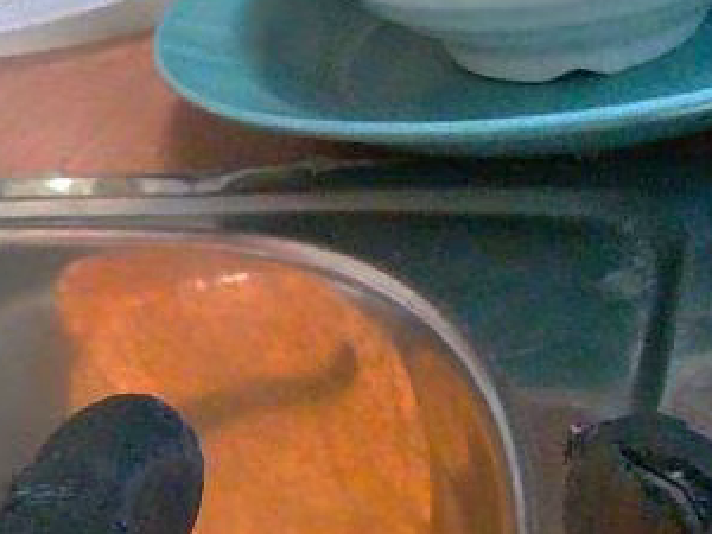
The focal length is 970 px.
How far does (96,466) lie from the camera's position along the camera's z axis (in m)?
0.080

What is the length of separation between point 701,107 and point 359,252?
0.080 metres

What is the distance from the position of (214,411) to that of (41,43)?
21.0 cm

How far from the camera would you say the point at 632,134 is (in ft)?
0.627

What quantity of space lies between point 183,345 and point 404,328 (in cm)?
8.5

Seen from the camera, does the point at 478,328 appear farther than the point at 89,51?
No

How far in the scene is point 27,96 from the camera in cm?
37.8

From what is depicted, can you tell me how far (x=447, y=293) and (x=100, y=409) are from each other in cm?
12.0

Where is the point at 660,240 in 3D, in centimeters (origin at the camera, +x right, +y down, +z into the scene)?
(6.2, -0.5, 20.0)

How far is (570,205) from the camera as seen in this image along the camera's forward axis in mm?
216

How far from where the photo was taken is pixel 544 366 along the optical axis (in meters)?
0.179

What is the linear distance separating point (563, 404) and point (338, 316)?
0.073 metres

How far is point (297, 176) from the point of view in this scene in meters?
0.258

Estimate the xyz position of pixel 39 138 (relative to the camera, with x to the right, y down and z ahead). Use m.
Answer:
(-0.113, -0.045, 0.339)

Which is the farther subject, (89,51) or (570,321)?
(89,51)

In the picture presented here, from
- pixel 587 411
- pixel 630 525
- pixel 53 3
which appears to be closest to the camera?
pixel 630 525

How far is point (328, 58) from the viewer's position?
0.296 metres

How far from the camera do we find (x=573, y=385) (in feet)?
0.565

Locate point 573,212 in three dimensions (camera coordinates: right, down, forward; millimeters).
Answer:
(47, -11, 214)

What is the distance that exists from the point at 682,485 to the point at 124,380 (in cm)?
22.7

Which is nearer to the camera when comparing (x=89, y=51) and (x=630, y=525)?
(x=630, y=525)

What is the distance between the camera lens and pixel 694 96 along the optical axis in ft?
0.586

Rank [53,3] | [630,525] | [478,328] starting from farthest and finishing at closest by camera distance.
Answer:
1. [53,3]
2. [478,328]
3. [630,525]
